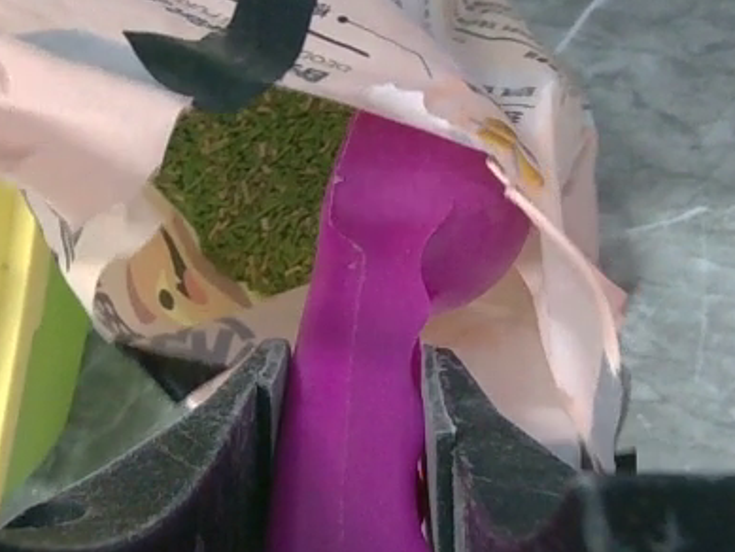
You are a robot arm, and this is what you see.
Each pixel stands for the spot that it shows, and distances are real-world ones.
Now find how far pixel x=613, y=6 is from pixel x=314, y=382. roughly 24.7 cm
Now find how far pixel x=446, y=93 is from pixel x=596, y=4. roughly 17.8 cm
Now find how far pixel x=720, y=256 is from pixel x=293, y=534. roughly 25.3 cm
